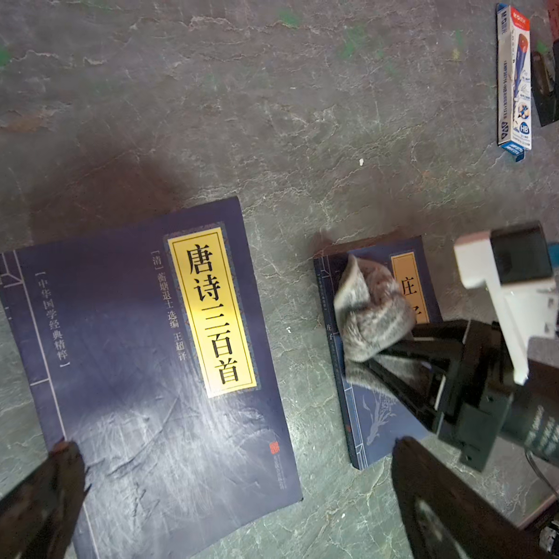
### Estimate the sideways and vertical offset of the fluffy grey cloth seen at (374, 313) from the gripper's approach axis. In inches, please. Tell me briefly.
Move the gripper 4.2in right and 1.8in down.

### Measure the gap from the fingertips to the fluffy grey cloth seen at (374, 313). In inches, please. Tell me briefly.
About 7.3in.

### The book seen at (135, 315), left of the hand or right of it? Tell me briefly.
That's left.

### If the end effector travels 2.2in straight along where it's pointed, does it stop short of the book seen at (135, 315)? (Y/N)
Y

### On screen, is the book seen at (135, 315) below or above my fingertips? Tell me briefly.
The book seen at (135, 315) appears above the fingertips in the image.

